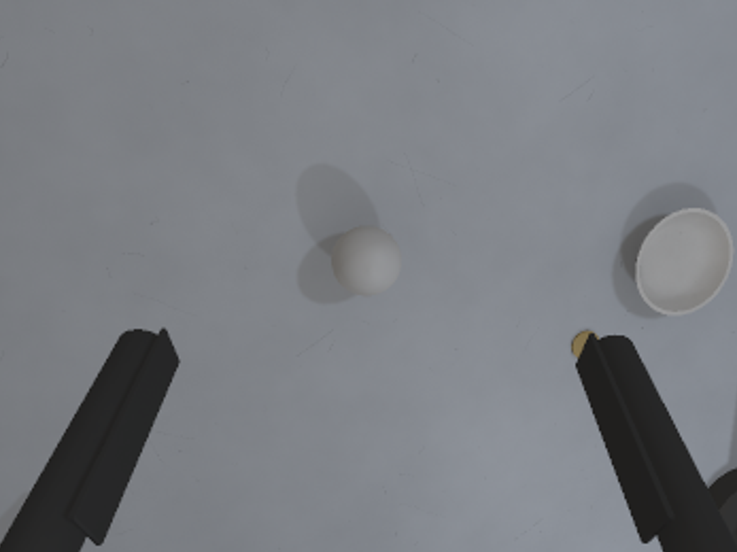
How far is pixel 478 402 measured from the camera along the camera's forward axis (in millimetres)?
346

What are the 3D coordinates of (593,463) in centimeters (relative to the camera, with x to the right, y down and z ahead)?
(18.4, 15.2, 37.6)

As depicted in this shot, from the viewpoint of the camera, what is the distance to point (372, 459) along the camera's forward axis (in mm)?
347

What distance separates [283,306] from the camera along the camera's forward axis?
30.6 centimetres

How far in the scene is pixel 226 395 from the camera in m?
0.32

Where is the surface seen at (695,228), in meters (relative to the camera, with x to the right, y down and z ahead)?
(0.241, -0.035, 0.323)

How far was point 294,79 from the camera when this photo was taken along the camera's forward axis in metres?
0.27

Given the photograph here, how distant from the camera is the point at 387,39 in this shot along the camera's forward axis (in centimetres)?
26.7

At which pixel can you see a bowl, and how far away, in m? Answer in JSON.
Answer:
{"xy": [684, 262], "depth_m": 0.331}

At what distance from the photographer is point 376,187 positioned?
0.29m

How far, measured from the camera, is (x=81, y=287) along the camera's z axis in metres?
0.29
